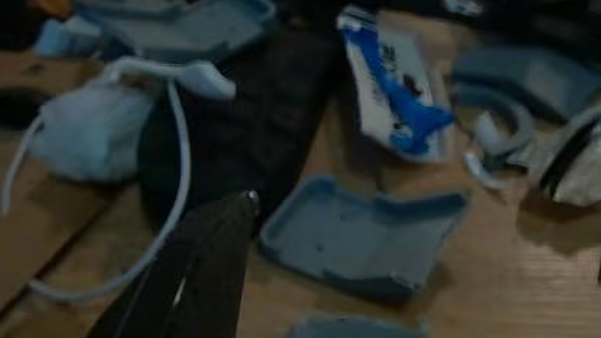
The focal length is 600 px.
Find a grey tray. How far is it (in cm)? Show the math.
Position in the image: (373, 248)
Opposite edges: (264, 227), (439, 249)
Apparent size = √((439 − 264)² + (249 − 227)²) = 176 px
Actual size ≈ 7.3 cm
Depth = focal length × actual size ÷ apparent size = 600 × 7.3 ÷ 176 = 24.9 cm
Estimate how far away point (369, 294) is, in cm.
23.1
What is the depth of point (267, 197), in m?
0.249
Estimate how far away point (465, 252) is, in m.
0.250
